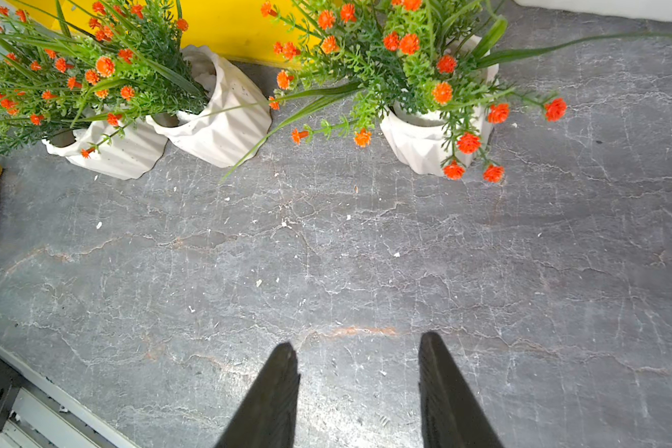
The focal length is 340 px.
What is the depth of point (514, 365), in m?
0.242
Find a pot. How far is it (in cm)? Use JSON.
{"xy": [217, 135], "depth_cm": 30.7}
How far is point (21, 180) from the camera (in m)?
0.460
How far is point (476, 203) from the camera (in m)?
0.280
